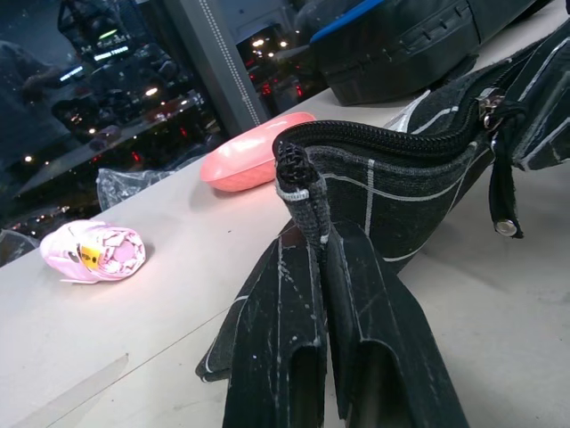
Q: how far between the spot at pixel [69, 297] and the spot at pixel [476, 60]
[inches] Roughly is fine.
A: ~21in
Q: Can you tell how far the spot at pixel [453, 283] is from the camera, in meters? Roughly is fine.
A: Roughly 0.18m.
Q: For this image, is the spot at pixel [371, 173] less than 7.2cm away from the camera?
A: no
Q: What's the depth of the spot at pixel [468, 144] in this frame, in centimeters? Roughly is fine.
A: It's 12cm away.
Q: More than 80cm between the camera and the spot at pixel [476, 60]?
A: no
